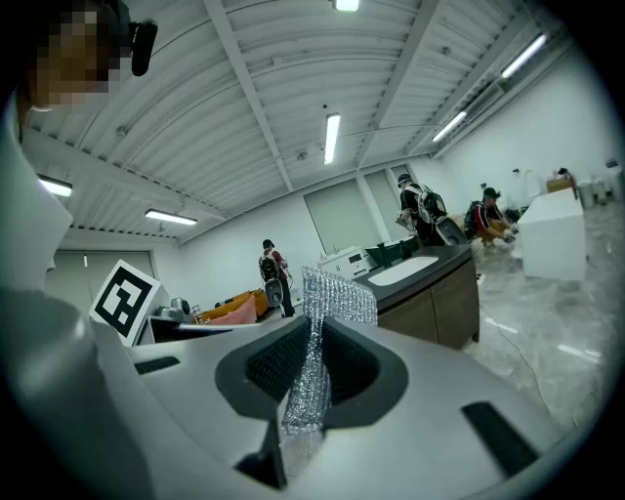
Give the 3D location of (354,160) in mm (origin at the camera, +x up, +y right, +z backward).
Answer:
(2211, 1027, -3372)

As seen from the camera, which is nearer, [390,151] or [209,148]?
[209,148]

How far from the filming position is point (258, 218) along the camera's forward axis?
3.65 metres

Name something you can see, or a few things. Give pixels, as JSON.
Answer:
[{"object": "scrubber", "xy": [332, 292]}]

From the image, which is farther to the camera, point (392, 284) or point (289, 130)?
point (289, 130)

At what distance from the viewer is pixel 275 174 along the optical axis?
2.83 meters

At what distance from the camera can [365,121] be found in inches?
81.15

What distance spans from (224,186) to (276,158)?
1.23 metres

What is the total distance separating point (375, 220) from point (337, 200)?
3.665ft

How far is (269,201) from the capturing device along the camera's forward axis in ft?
12.03

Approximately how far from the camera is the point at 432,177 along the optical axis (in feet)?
11.63

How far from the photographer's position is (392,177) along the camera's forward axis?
3654 millimetres

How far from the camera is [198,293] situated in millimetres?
3499

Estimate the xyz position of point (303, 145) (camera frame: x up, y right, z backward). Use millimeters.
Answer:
(1779, -178, -2259)

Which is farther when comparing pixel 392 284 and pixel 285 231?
pixel 285 231

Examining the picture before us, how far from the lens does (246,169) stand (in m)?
2.31

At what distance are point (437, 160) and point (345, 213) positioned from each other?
371.9 centimetres

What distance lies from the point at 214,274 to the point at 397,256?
4.59m
